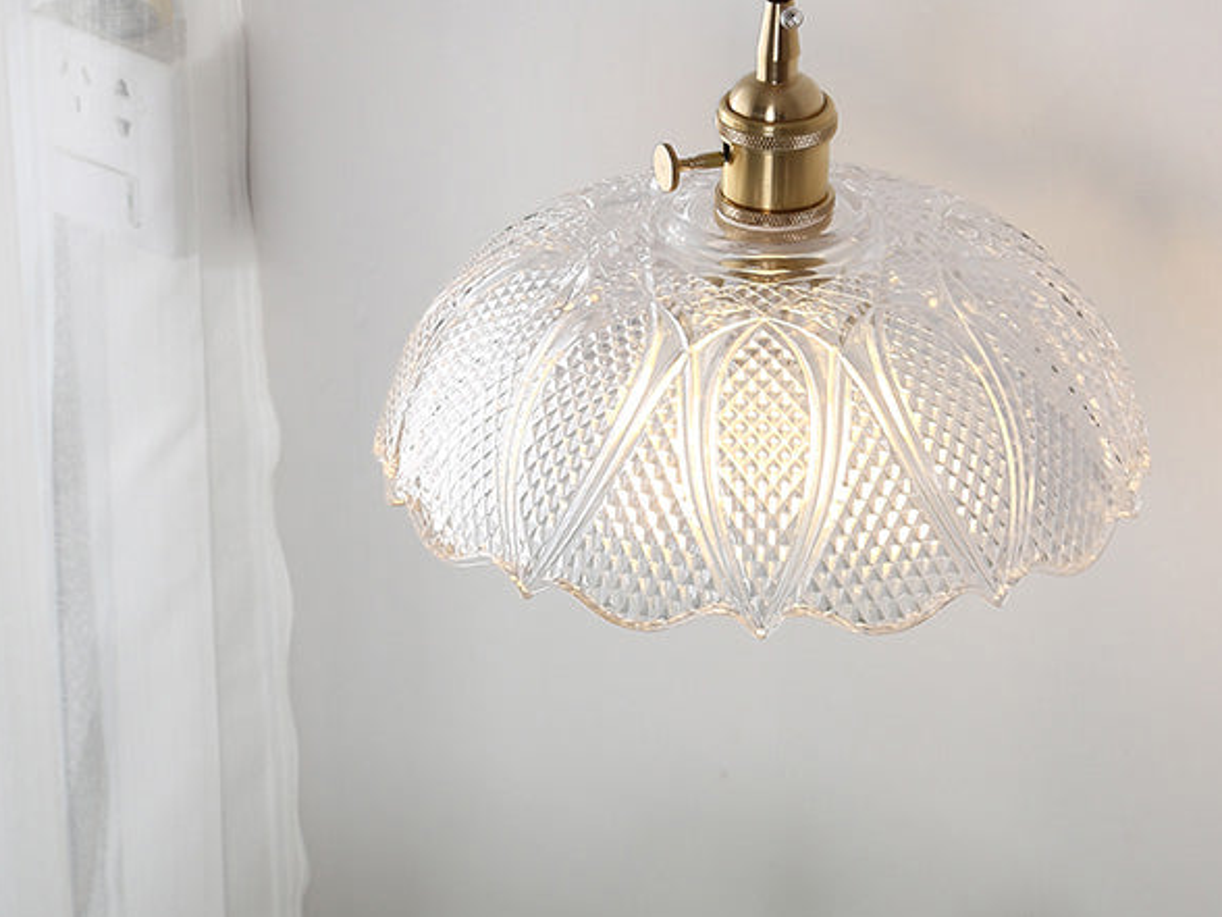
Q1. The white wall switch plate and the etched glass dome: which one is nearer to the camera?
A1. The etched glass dome

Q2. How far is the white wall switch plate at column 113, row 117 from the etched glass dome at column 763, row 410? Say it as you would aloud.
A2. Four hundred seven millimetres

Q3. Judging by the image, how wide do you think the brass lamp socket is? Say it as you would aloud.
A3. Thirty-five millimetres

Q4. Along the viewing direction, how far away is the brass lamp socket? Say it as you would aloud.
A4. Eight hundred seventy-one millimetres

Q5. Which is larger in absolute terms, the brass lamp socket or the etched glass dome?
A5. The etched glass dome

